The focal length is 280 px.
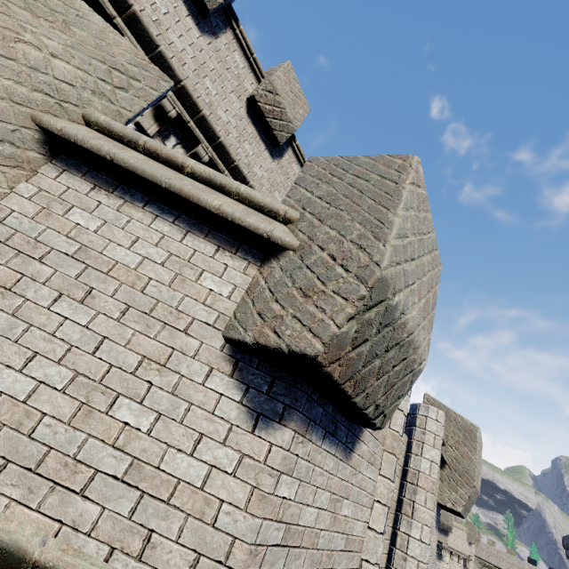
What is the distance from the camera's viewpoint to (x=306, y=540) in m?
1.98

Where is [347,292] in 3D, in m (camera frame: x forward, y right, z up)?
(1.65, 0.36, -0.04)

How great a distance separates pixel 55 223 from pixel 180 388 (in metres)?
1.51

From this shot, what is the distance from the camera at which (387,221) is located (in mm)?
1863

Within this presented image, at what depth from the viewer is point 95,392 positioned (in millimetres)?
1678

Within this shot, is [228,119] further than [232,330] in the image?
Yes

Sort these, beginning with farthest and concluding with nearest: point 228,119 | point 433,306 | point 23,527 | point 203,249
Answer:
point 228,119
point 433,306
point 203,249
point 23,527

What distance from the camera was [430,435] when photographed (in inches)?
216

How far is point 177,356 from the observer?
1858mm

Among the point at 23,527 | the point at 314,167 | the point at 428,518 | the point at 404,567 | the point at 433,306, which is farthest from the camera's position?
the point at 428,518

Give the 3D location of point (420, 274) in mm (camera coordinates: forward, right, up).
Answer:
(2250, 1072, 81)

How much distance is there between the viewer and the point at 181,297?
203 cm

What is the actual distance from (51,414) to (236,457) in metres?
1.06

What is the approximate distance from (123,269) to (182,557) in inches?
68.0

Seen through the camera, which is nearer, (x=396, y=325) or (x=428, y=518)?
(x=396, y=325)

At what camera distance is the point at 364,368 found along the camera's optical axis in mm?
1846

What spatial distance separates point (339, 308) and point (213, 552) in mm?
1443

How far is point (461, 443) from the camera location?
255 inches

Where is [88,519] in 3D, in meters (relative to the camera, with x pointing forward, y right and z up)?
(1.44, -0.99, -1.19)

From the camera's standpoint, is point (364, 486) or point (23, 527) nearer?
point (23, 527)

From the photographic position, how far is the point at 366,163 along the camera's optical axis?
8.08 ft

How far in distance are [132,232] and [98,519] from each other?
176 cm

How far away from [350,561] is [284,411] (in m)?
1.89
